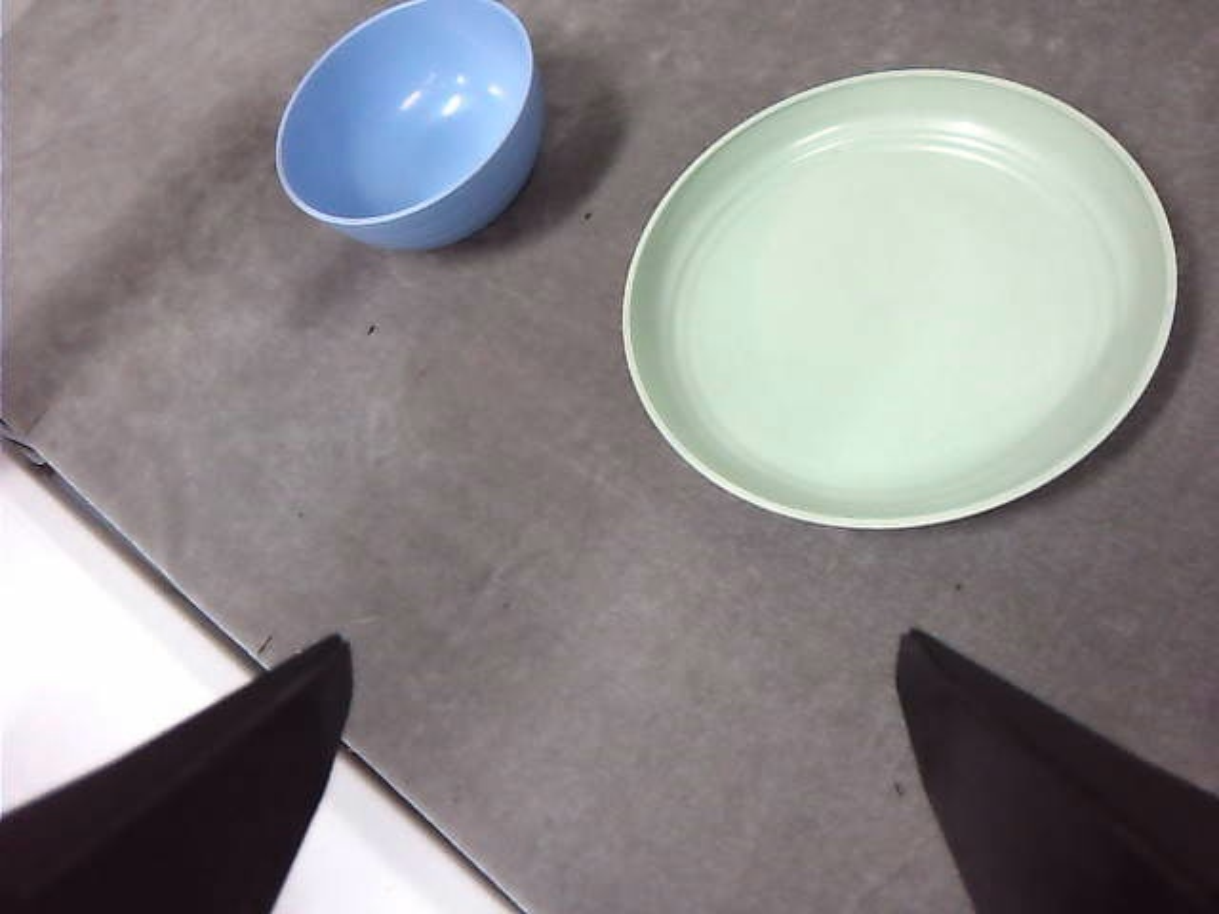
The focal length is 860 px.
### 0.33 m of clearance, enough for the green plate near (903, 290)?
Yes.

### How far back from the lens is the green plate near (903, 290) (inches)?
13.6 in.

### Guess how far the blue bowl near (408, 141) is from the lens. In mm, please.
461 mm.

